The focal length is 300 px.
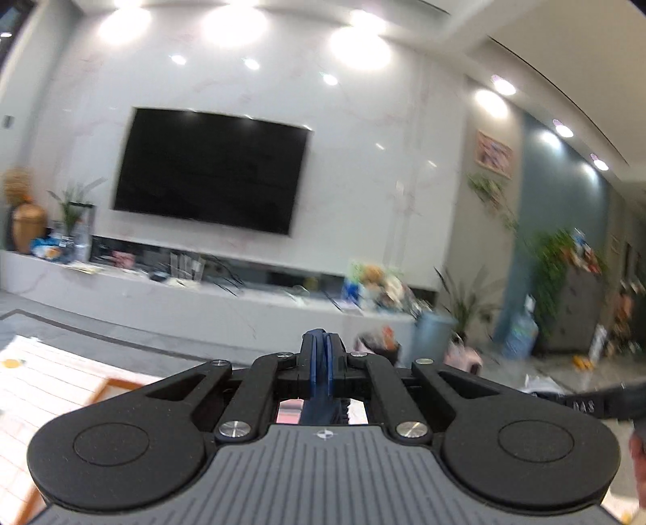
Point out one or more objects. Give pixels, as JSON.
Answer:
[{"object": "dark navy fabric strip", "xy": [319, 406]}]

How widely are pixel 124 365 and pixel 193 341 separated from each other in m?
0.508

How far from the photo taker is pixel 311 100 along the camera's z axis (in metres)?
1.803

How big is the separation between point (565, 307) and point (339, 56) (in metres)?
2.971

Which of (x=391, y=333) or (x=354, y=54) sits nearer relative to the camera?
(x=391, y=333)

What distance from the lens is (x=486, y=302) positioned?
2.344 m

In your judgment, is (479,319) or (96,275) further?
(479,319)

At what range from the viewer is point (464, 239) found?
7.228 feet

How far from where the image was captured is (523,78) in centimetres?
176.9

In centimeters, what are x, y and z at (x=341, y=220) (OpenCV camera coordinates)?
(11.2, -32.1, 197.4)

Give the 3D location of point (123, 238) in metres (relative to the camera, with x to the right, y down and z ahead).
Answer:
(-1.358, -0.208, 1.708)

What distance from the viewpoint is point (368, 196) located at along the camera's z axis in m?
1.983

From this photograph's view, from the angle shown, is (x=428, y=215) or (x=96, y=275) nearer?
(x=96, y=275)

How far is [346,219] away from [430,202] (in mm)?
660

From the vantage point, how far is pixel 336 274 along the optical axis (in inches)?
80.03

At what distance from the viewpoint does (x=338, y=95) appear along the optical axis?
183.0cm

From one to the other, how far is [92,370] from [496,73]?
9.437 ft

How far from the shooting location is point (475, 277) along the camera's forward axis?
2.280 m
